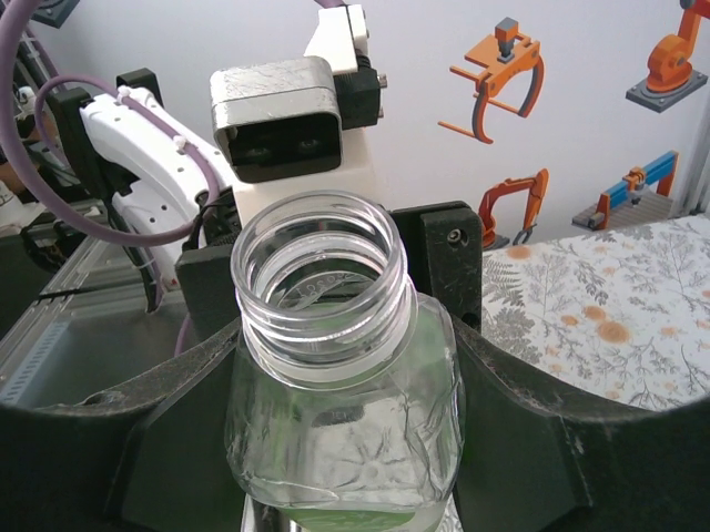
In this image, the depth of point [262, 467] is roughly 10.7 centimeters.
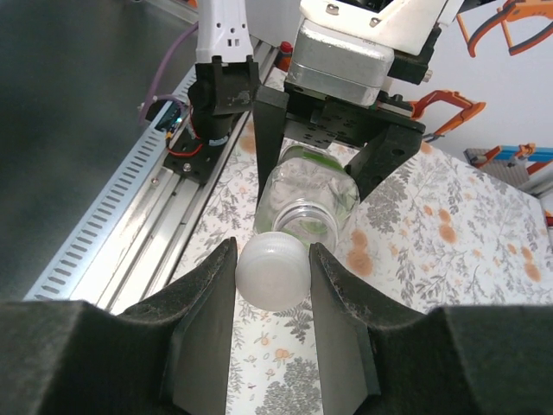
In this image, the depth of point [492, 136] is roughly 79.0 centimeters.
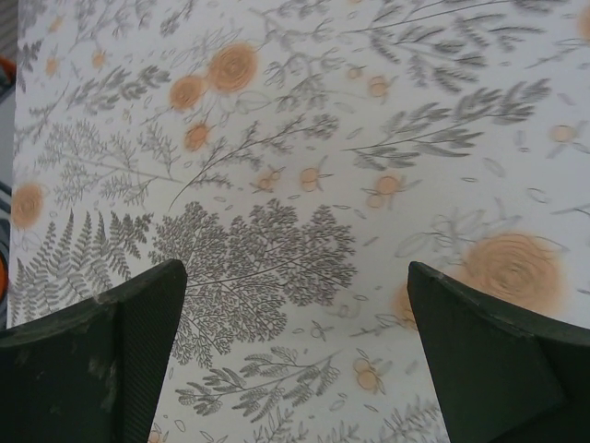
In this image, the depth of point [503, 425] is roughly 7.8 centimeters.
